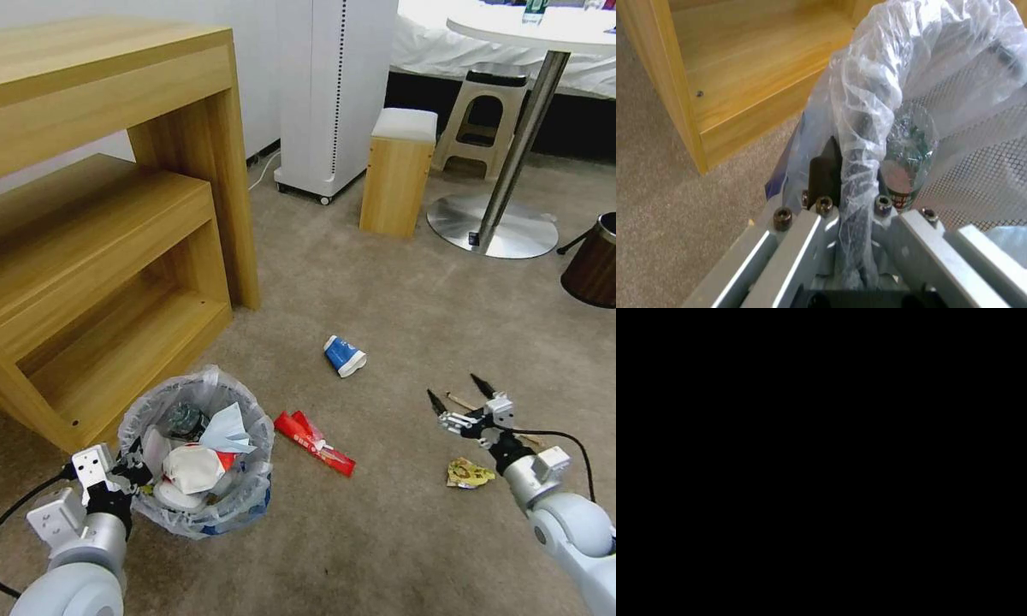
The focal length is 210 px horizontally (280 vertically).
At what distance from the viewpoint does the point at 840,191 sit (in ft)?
0.35

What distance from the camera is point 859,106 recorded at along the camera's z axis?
0.360ft

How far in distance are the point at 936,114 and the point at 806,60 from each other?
39.2 cm

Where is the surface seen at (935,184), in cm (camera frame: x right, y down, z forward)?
(11.7, 2.2, 21.3)

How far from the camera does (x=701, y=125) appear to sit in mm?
367

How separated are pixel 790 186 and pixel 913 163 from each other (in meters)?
0.12

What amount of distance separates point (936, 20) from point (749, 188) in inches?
15.73

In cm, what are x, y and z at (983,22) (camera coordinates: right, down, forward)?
(9.7, -6.0, 12.3)

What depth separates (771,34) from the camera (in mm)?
532

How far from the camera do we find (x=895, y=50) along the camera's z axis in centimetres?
11.5

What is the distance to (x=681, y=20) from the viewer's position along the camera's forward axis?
483 mm

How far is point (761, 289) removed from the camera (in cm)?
6.3

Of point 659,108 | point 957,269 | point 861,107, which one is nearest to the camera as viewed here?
point 957,269

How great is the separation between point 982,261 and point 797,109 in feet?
1.63

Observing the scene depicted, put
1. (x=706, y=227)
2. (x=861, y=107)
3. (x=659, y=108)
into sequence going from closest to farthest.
1. (x=861, y=107)
2. (x=706, y=227)
3. (x=659, y=108)

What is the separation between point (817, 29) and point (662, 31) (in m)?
0.42

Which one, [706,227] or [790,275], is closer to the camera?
[790,275]

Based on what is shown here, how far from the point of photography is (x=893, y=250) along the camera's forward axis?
0.303 ft

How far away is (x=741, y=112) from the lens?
1.326 feet

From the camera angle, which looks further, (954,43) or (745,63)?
(745,63)

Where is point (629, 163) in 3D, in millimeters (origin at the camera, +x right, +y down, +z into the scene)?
(-372, 11, 403)

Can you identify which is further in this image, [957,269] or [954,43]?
[954,43]

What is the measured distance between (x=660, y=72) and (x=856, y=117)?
391mm
